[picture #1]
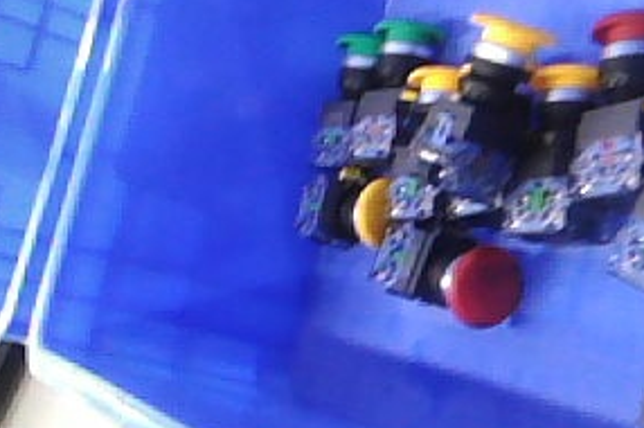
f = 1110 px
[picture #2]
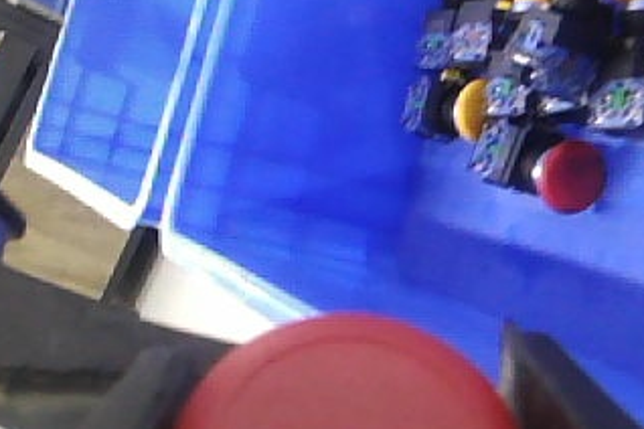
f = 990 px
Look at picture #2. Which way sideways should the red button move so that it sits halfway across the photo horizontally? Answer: left
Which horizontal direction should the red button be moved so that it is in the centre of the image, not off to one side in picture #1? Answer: left
